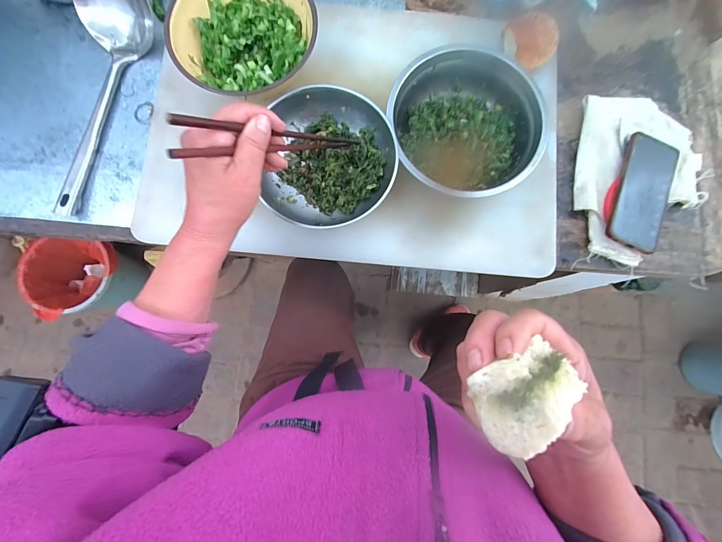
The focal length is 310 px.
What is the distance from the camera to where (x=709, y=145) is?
1.597 feet

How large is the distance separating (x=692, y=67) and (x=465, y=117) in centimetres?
43.2

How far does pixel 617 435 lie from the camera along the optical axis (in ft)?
3.696

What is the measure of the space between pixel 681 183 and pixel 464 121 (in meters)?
0.333

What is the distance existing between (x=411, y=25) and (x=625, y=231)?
17.51 inches

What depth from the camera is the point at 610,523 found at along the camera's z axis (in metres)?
0.221

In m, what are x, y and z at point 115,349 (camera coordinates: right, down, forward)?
(-0.188, 0.060, 0.239)

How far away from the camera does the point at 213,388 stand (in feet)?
3.362

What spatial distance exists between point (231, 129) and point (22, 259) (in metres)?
0.983

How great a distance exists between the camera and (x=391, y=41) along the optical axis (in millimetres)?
493

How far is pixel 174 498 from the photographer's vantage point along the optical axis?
0.516ft

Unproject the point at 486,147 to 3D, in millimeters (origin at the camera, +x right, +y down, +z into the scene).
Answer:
(171, -168, 426)

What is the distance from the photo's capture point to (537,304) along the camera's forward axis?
1.151 metres

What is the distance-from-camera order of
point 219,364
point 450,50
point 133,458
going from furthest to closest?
1. point 219,364
2. point 450,50
3. point 133,458

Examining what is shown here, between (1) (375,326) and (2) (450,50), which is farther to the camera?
(1) (375,326)

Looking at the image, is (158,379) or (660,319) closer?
(158,379)

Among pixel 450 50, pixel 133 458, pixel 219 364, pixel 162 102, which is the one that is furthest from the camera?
pixel 219 364

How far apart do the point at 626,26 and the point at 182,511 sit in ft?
2.690

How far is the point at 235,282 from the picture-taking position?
1084 mm

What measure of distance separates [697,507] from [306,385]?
159.9cm

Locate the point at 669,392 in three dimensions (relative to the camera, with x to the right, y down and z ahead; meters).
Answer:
(1.110, 0.437, 1.124)

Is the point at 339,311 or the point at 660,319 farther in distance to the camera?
the point at 660,319

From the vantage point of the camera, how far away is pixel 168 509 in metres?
0.152
